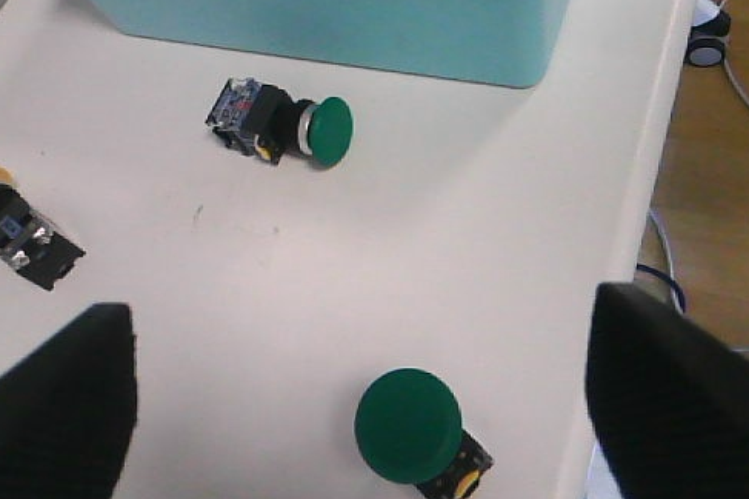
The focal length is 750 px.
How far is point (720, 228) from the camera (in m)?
1.141
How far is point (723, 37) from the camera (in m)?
1.242
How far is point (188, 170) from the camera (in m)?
0.446
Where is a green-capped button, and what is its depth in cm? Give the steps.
Pixel: (408, 418)
Edge pixels: (356, 425), (460, 425)
Apparent span = 460 - 356 = 104 px
True span ≈ 3.7 cm
Distance = focal length × true span / apparent span = 750 × 3.7 / 104 = 26.7 cm
